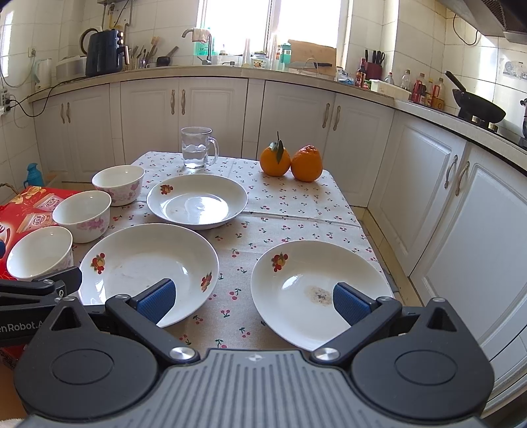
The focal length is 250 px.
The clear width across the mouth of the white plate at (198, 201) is 16.2 cm.
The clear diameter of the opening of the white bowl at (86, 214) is 10.1 cm.
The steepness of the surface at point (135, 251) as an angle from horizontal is 36°.
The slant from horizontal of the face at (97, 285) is 40°.
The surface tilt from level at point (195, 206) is 2°.
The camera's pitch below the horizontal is 31°.
